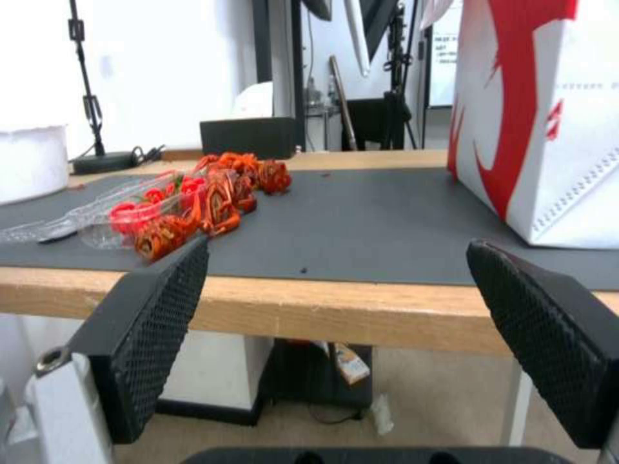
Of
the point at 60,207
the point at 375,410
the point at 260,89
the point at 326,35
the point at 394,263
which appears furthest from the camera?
the point at 326,35

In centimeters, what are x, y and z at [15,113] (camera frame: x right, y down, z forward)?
(-96.3, -29.6, 100.9)

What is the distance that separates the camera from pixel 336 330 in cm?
20.5

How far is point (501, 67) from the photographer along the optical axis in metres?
0.29

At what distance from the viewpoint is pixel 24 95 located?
98.8 centimetres

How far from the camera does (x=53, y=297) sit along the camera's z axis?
252 millimetres

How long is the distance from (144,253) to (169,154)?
2.312ft

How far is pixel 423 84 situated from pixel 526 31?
231.8 cm

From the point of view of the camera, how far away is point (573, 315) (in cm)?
7.3

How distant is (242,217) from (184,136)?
0.61m

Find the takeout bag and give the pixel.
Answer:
(541, 116)

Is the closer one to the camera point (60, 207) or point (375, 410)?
point (60, 207)

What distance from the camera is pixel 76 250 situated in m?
0.31

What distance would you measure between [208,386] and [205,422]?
9.9 centimetres

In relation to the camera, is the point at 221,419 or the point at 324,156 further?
the point at 221,419

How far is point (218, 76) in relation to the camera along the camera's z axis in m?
0.88

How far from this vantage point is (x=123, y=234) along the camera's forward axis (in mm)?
299

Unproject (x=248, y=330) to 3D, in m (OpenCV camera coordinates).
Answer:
(-0.043, 0.051, 0.217)
